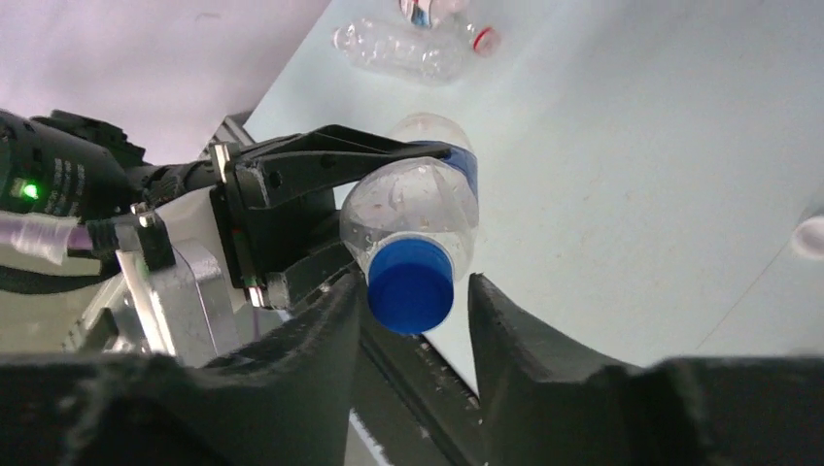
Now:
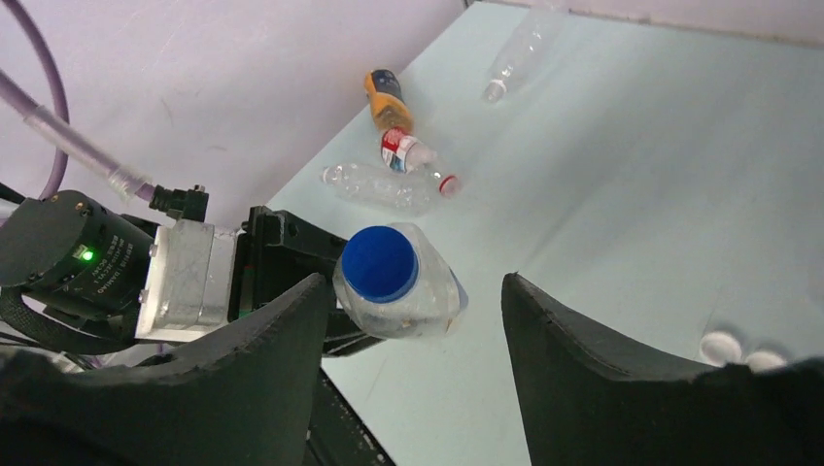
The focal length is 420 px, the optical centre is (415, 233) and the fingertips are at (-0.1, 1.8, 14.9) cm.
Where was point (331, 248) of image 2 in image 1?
[324, 171]
